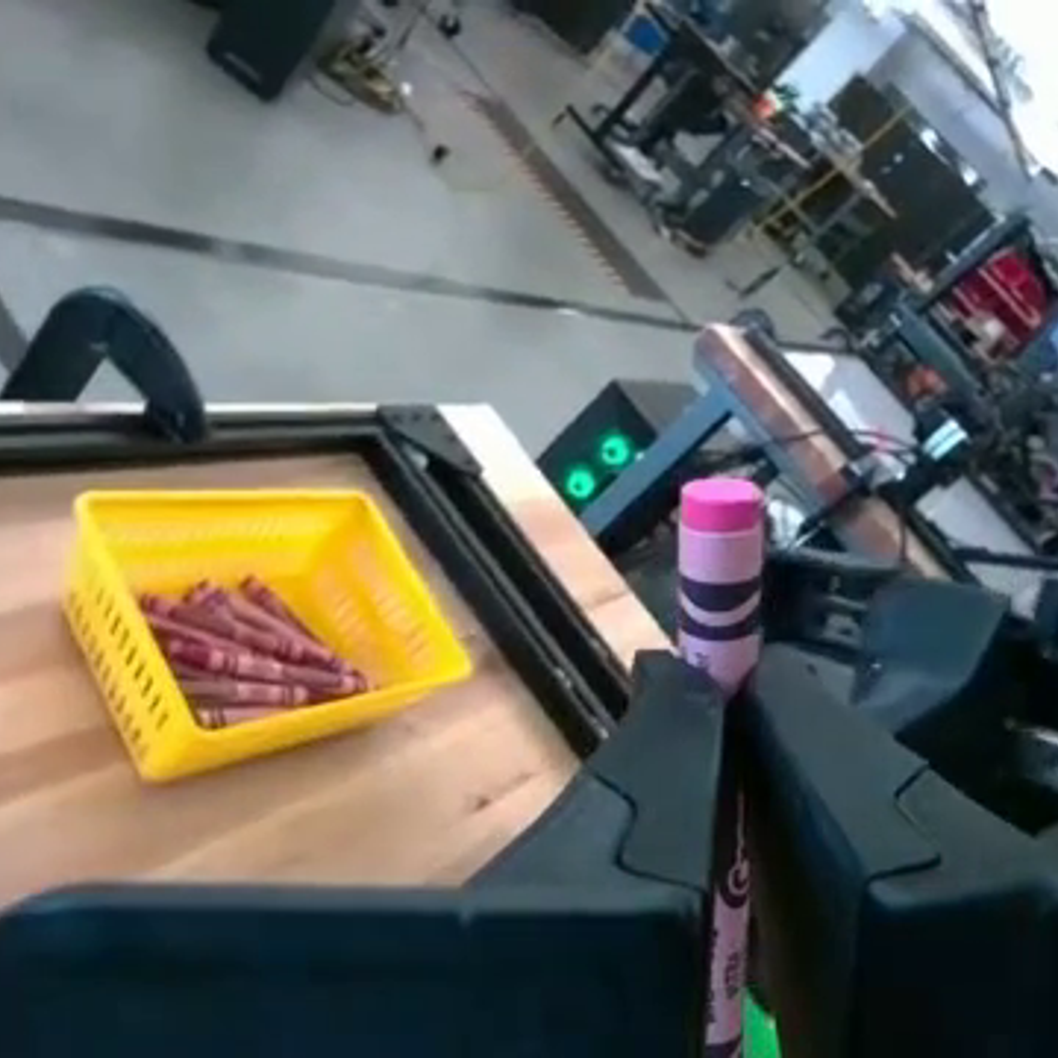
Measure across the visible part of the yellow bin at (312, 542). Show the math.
Actual size ≈ 14.9 cm
Edge pixels: (82, 650), (408, 558)
Size in the image = √((408 − 82)² + (650 − 558)²) = 339 px
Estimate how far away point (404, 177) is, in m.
3.483
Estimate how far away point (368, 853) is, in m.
0.417
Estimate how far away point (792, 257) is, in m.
5.172
